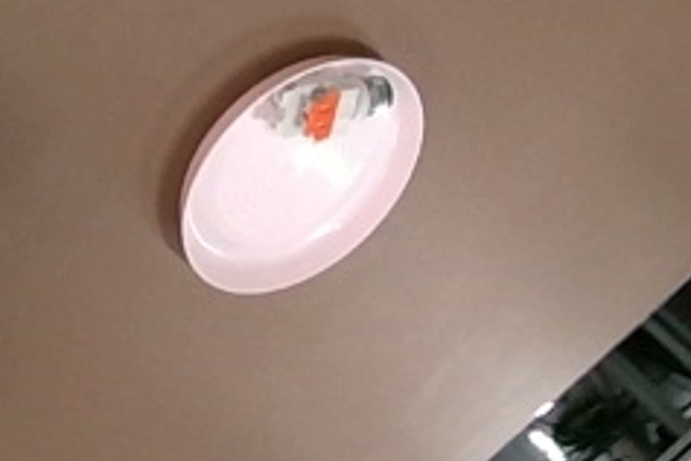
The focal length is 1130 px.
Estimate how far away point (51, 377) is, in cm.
71.7
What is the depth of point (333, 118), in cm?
68.2
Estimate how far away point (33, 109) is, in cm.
58.1
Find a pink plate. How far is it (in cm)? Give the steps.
Location: (298, 173)
Edge pixels: (199, 271), (397, 73)
Size in the image = √((397 - 199)² + (271 - 73)²) = 280 px
Real size ≈ 17.4 cm
Depth = focal length · real size / size in the image = 1130 · 17.4 / 280 = 70.2 cm
